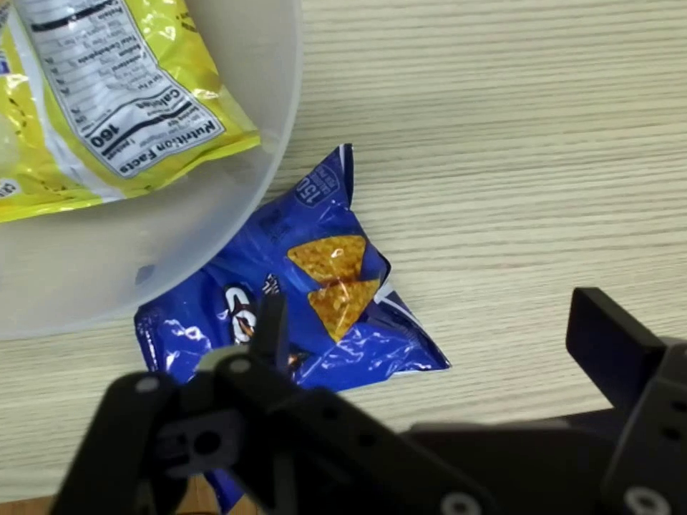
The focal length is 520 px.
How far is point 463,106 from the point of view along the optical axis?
282mm

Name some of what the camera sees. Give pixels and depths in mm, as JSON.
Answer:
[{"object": "glossy blue chip bag", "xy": [314, 293], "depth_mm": 233}]

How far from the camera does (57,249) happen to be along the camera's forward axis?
0.225 meters

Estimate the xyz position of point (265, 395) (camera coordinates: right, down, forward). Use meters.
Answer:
(-0.015, 0.027, 0.103)

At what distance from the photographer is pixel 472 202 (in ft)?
0.964

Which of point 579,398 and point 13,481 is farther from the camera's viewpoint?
point 579,398

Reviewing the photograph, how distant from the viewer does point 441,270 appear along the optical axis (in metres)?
0.299

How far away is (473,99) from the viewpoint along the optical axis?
282 mm

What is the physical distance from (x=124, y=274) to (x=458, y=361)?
194 millimetres

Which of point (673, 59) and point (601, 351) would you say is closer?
point (601, 351)

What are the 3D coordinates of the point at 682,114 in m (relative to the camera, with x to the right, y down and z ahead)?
(0.194, -0.082, 0.307)

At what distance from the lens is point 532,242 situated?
0.306 m

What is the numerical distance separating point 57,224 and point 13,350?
79 mm

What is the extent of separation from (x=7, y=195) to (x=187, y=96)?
0.086m

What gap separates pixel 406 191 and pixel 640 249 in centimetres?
15.1

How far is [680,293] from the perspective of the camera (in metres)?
0.332

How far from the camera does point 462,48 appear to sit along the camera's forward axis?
0.904ft

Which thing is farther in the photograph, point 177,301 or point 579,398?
point 579,398
